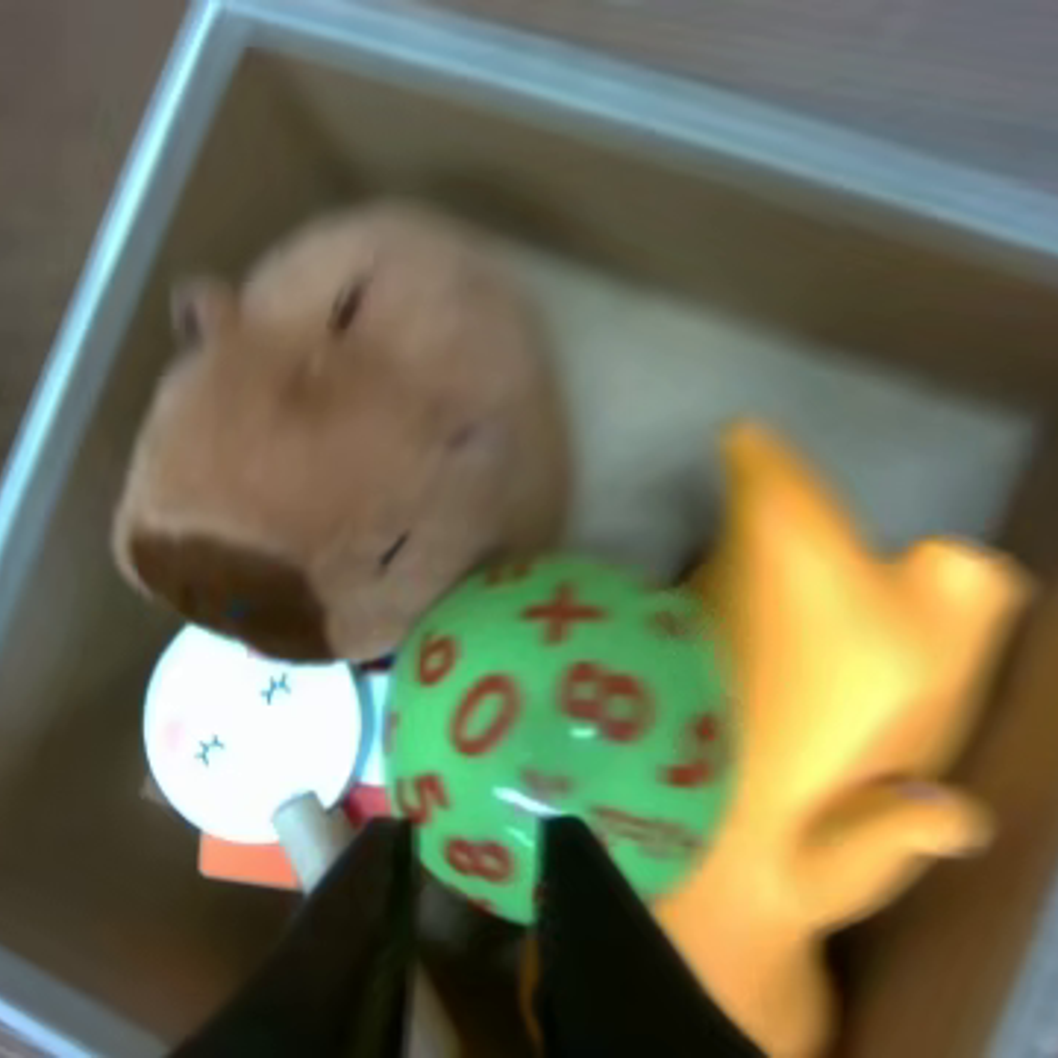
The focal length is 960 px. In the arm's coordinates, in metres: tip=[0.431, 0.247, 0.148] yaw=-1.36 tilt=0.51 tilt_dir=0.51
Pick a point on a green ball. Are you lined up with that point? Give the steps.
Green ball: pixel (562, 718)
Going straight down, the gripper lands at: (513, 773)
Offset right in the picture ~ 0.007 m
Offset up in the picture ~ 0.008 m
Picture right, in the arm's axes = (cos(yaw), sin(yaw)) = (cos(-1.36), sin(-1.36)) = (0.209, -0.978)
Picture up, in the arm's axes = (-sin(yaw), cos(yaw)) = (0.978, 0.209)
Move = offset right * picture right + offset up * picture up = 0.007 * (0.209, -0.978) + 0.008 * (0.978, 0.209) = (0.009, -0.005) m
New position = tip + move = (0.431, 0.247) + (0.009, -0.005) = (0.440, 0.242) m
Length of the move = sqrt(0.009**2 + (-0.005)**2) = 0.010 m
Lined up (within 0.02 m)? 0.010 < 0.02, so yes
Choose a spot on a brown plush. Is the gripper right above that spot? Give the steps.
Brown plush: pixel (354, 456)
Going straight down, the gripper lands at: (513, 773)
Offset right in the picture ~ -0.027 m
Offset up in the picture ~ 0.049 m
Picture right, in the arm's axes = (cos(yaw), sin(yaw)) = (cos(-1.36), sin(-1.36)) = (0.209, -0.978)
Picture up, in the arm's axes = (-sin(yaw), cos(yaw)) = (0.978, 0.209)
Move = offset right * picture right + offset up * picture up = -0.027 * (0.209, -0.978) + 0.049 * (0.978, 0.209) = (0.042, 0.037) m
New position = tip + move = (0.431, 0.247) + (0.042, 0.037) = (0.473, 0.284) m
Length of the move = sqrt(0.042**2 + 0.037**2) = 0.056 m
Lined up (within 0.02 m)? 0.056 >= 0.02, so no
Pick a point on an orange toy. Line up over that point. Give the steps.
Orange toy: pixel (862, 636)
Going straight down, the gripper lands at: (513, 773)
Offset right in the picture ~ 0.061 m
Offset up in the picture ~ 0.020 m
Picture right, in the arm's axes = (cos(yaw), sin(yaw)) = (cos(-1.36), sin(-1.36)) = (0.209, -0.978)
Picture up, in the arm's axes = (-sin(yaw), cos(yaw)) = (0.978, 0.209)
Move = offset right * picture right + offset up * picture up = 0.061 * (0.209, -0.978) + 0.020 * (0.978, 0.209) = (0.032, -0.055) m
New position = tip + move = (0.431, 0.247) + (0.032, -0.055) = (0.463, 0.192) m
Length of the move = sqrt(0.032**2 + (-0.055)**2) = 0.064 m
Lined up already (within 0.02 m)? 0.064 >= 0.02, so no
